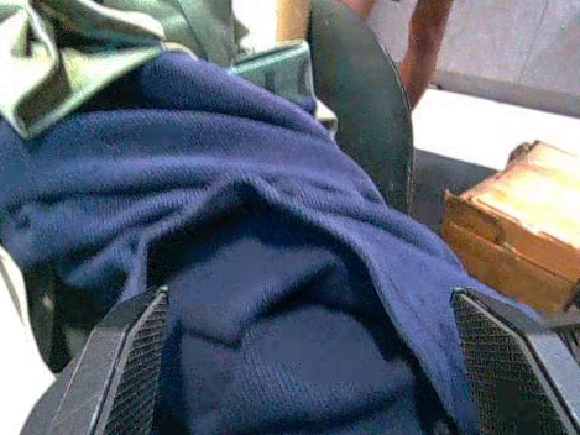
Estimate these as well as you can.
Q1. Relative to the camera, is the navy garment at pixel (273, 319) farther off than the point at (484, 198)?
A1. No.

